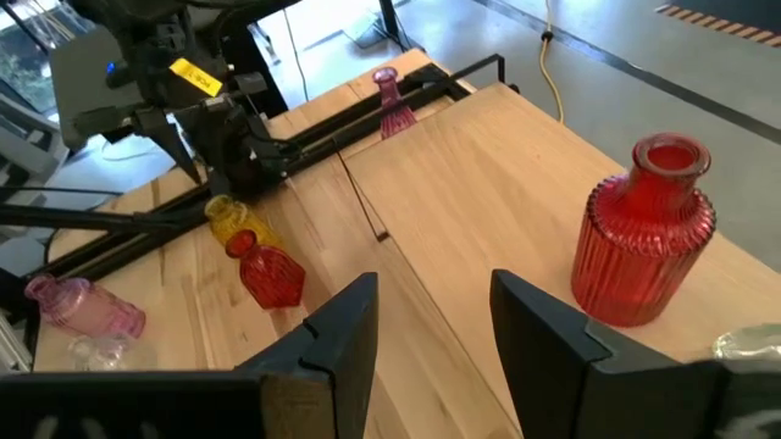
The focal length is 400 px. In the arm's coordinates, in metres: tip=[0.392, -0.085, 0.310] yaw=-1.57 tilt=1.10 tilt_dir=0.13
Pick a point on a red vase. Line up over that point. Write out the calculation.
Red vase: at (644, 232)
Where the gripper would land: (486, 437)
Offset right in the image: about 0.095 m
Offset up in the image: about 0.066 m
Image right, in the arm's axes = (cos(yaw), sin(yaw)) = (cos(-1.57), sin(-1.57)) = (0.001, -1.000)
Image up, in the arm's axes = (-sin(yaw), cos(yaw)) = (1.000, 0.001)
Move = offset right * image right + offset up * image up = 0.095 * (0.001, -1.000) + 0.066 * (1.000, 0.001) = (0.066, -0.095) m
Target = tip + move = (0.392, -0.085) + (0.066, -0.095) = (0.458, -0.180) m
Distance to move = sqrt(0.066^2 + (-0.095)^2) = 0.116 m
Lined up before moving (within 0.02 m)? 0.116 >= 0.02, so no
